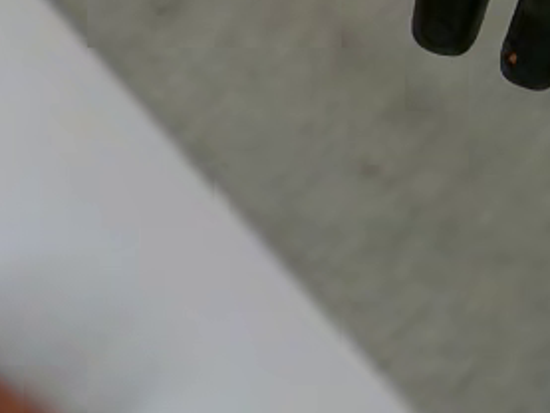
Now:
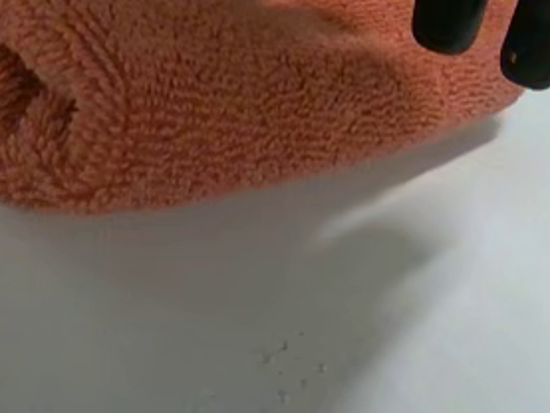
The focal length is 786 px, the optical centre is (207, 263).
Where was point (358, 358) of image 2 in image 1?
out of view
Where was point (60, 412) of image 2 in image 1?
out of view
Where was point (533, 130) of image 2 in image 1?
out of view
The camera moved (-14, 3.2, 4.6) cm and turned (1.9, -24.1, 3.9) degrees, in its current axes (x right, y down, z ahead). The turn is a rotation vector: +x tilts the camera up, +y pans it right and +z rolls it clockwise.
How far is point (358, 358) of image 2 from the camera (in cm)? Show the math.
Same point in image 1: out of view, so can't triangulate
Depth by eye ≈ 22.2 cm
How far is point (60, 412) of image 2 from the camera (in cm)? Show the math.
Same point in image 1: out of view, so can't triangulate
Depth by eye ≈ 17.6 cm
